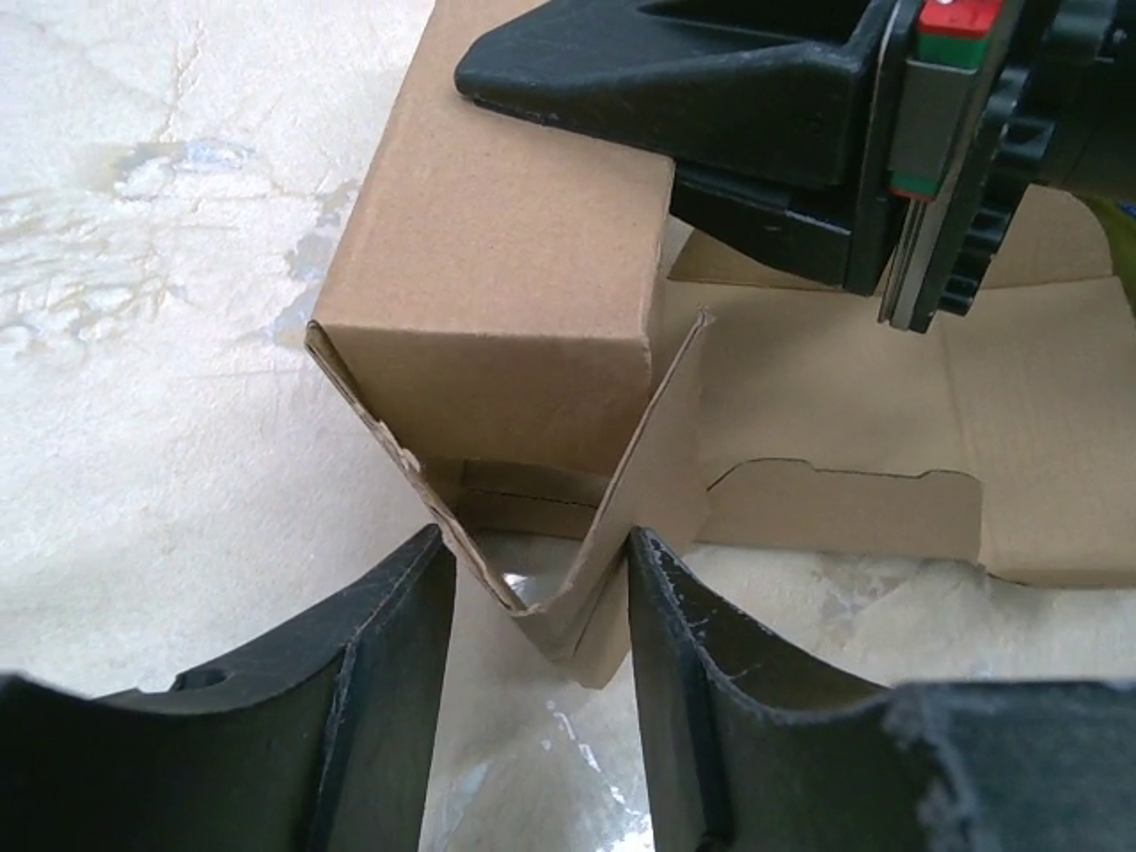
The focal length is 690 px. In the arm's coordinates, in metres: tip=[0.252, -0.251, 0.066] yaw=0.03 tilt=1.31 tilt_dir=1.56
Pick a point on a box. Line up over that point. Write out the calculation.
Box: pixel (570, 391)
Going straight down, the gripper lands at: (517, 605)
Offset right in the image ~ 0.000 m
Offset up in the image ~ 0.016 m
Image right, in the arm's axes = (cos(yaw), sin(yaw)) = (cos(0.03), sin(0.03)) = (1.000, 0.030)
Image up, in the arm's axes = (-sin(yaw), cos(yaw)) = (-0.030, 1.000)
Move = offset right * image right + offset up * image up = 0.000 * (1.000, 0.030) + 0.016 * (-0.030, 1.000) = (0.000, 0.016) m
Target = tip + move = (0.252, -0.251) + (0.000, 0.016) = (0.252, -0.235) m
Length of the move = sqrt(0.000**2 + 0.016**2) = 0.016 m
Lined up already (within 0.02 m)? 0.016 < 0.02, so yes
